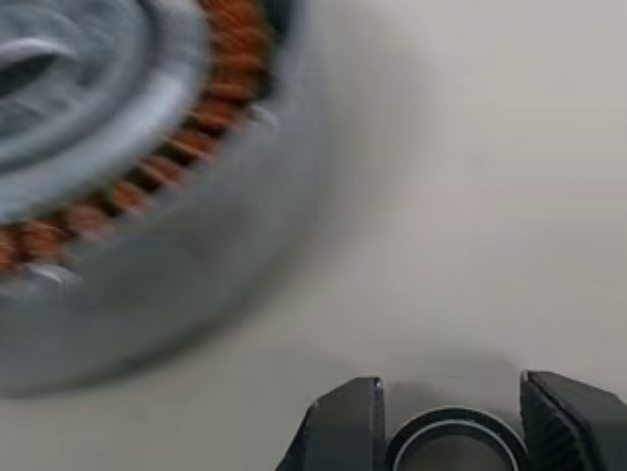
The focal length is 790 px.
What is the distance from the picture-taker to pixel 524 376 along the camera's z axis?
98 millimetres

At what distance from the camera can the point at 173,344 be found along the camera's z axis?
116 mm

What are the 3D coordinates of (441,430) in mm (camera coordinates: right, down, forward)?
(17, 25, 99)

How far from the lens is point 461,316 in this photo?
0.362ft

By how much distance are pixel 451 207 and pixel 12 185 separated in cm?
6.3

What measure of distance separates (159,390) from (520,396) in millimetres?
50

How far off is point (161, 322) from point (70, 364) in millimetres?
13

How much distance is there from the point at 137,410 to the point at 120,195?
30mm

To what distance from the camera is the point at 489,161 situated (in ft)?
0.415

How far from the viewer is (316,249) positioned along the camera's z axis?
12.2cm

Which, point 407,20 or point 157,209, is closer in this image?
point 157,209

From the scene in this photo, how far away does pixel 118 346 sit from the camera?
0.108 m

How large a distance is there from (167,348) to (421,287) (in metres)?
0.038

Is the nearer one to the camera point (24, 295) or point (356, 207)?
point (24, 295)

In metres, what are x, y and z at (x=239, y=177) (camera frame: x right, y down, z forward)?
(-0.010, -0.007, 0.106)

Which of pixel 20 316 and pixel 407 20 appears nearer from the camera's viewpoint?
pixel 20 316

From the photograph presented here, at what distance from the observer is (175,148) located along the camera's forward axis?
112mm

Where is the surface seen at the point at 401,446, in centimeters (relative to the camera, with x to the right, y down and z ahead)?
(1.1, 2.7, 9.7)

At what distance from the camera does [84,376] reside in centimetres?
11.2

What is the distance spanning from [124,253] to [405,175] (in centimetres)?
4.9

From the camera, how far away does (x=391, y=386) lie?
0.345 feet
